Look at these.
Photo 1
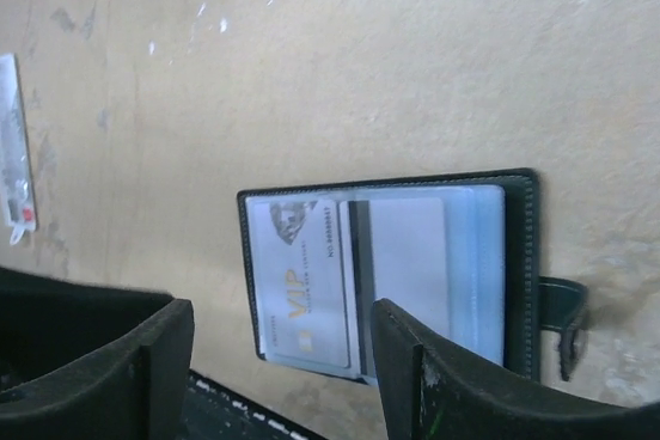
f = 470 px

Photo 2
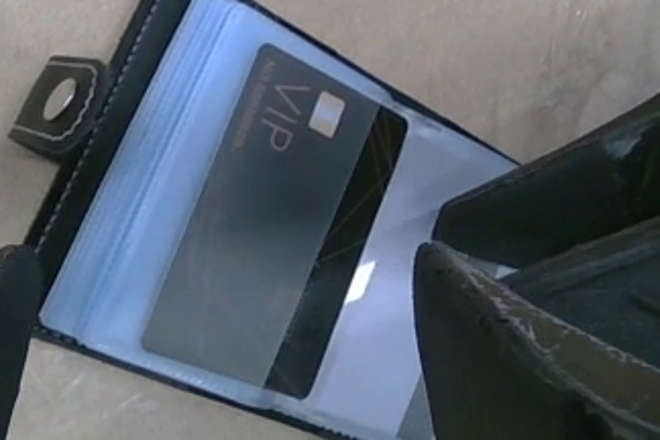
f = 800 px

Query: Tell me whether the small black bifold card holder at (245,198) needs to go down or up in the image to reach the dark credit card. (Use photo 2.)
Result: Down.
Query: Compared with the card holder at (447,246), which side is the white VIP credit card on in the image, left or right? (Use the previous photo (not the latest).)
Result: Left.
